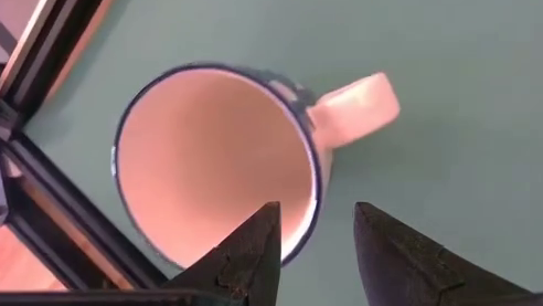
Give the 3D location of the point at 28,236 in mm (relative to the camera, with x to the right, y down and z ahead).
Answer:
(-201, 69, 300)

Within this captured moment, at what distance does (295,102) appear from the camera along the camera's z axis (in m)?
0.123

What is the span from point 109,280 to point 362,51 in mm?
263

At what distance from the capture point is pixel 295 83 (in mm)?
224

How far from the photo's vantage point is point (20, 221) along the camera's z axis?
0.299 metres

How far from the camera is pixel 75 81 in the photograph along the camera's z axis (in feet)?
0.907

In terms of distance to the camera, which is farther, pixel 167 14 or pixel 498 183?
pixel 167 14

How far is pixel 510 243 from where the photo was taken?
20.6cm

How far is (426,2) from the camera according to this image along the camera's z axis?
0.191 meters

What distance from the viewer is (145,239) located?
0.471 ft

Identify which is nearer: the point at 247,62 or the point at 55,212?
the point at 247,62

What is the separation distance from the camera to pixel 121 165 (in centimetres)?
14.1

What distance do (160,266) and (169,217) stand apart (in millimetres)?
168

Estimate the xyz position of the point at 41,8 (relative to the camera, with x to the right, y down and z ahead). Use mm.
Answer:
(-158, -100, 250)

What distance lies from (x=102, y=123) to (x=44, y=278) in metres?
0.159

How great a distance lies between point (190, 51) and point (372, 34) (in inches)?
4.66

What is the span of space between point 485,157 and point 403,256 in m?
0.163

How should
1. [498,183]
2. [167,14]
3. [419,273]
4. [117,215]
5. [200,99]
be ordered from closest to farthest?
[419,273] < [200,99] < [498,183] < [167,14] < [117,215]

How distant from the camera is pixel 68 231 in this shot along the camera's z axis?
0.297 m

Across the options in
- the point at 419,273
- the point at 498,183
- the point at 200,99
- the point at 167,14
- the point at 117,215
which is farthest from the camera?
the point at 117,215

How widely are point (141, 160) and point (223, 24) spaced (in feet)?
0.408

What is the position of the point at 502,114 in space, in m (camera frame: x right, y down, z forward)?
(0.128, -0.021, 0.192)

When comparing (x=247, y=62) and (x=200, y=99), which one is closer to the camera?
(x=200, y=99)
